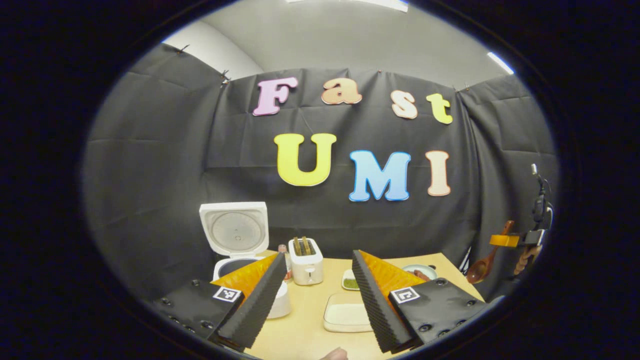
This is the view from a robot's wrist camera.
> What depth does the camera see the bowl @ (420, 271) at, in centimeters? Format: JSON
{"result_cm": 56.5}
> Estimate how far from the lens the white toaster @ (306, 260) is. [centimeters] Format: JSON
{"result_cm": 57.7}
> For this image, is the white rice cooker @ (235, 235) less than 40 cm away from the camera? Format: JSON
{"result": false}
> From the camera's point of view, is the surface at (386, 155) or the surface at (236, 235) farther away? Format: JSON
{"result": "surface at (386, 155)"}
